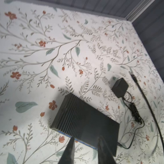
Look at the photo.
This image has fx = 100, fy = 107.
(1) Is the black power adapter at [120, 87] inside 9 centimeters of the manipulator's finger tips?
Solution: no
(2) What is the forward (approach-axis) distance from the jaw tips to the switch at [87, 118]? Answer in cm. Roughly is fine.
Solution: 8 centimeters
